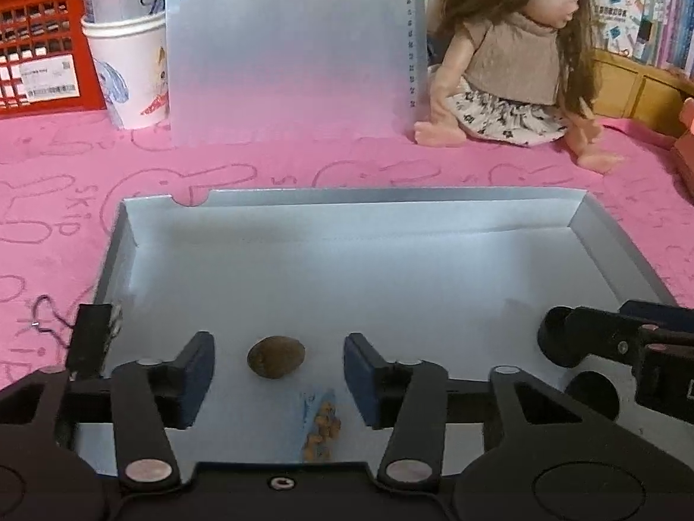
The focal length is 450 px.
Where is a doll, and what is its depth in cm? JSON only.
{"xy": [514, 78], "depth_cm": 35.4}
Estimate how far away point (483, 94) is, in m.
0.378
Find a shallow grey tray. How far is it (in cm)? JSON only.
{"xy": [454, 277], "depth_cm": 23.5}
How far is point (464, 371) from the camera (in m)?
0.191
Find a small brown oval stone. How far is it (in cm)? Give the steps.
Location: (279, 355)
Endpoints: (247, 357), (304, 357)
Size in the image = 304 - 247 = 57 px
Physical size: about 2.4 cm
Depth = focal length * physical size / size in the image = 450 * 2.4 / 57 = 18.9 cm
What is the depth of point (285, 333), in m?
0.205
